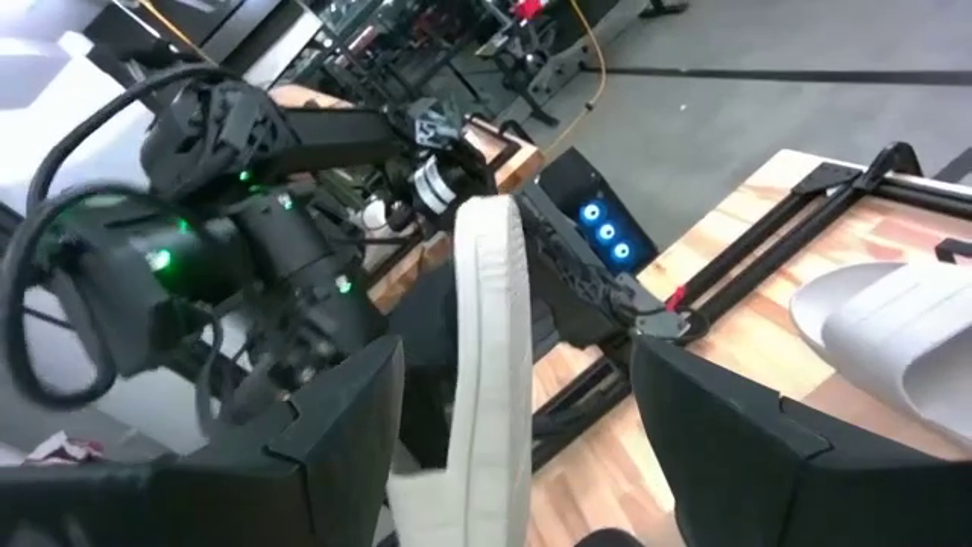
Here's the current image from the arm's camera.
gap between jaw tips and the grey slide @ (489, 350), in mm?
109
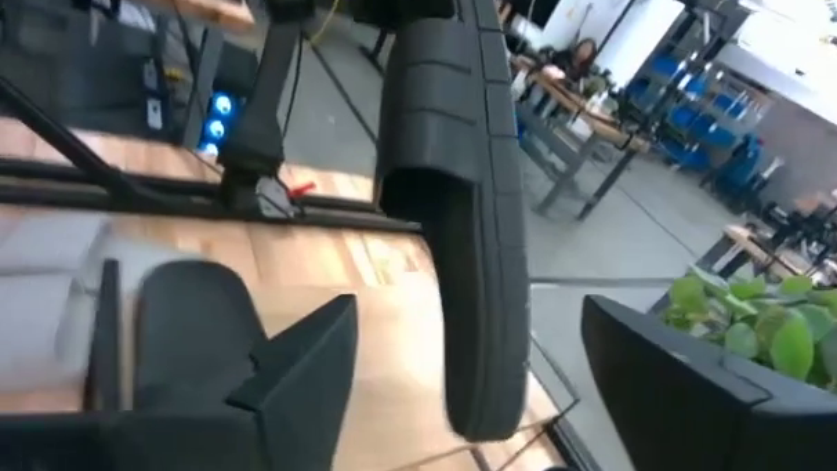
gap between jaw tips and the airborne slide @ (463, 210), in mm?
109
